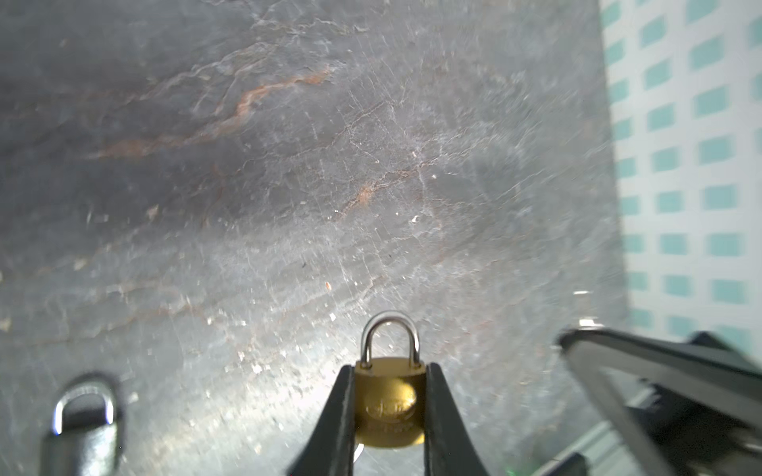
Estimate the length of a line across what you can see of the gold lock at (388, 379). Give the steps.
True size ≈ 2.3 cm
Opposite edges: (355, 379), (425, 379)
Size in pixels = 425 - 355 = 70 px
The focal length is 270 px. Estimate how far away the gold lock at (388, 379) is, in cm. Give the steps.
Depth = focal length * true size / size in pixels = 270 * 2.3 / 70 = 8.9 cm
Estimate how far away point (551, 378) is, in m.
0.338
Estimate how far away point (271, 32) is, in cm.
21.3
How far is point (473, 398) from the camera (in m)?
0.285
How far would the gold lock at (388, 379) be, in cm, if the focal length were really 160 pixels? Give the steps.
Depth = focal length * true size / size in pixels = 160 * 2.3 / 70 = 5.3 cm
